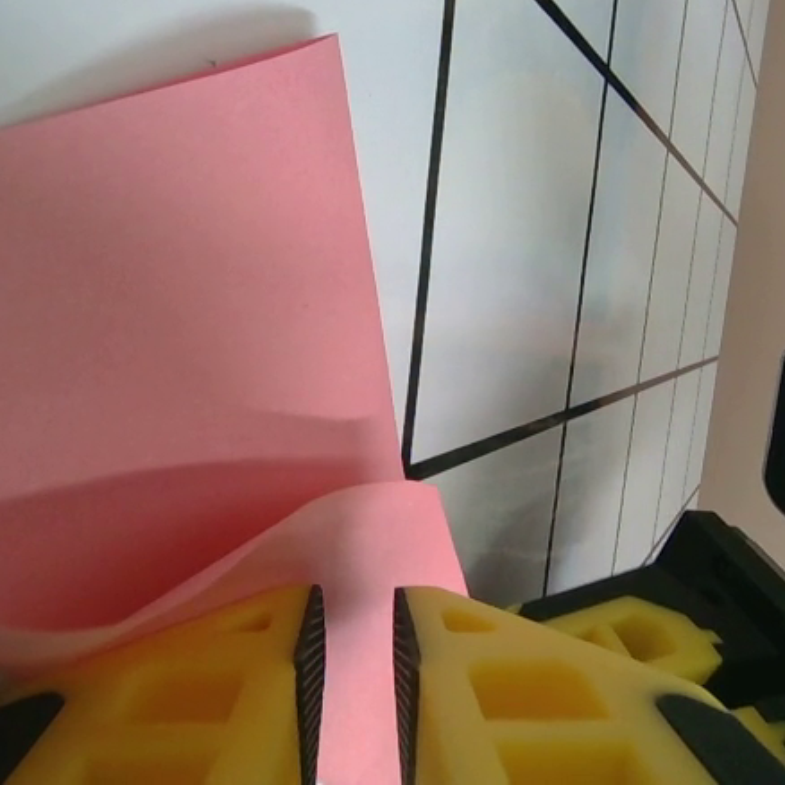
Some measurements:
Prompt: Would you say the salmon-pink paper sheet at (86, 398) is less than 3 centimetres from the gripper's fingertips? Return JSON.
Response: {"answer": false}

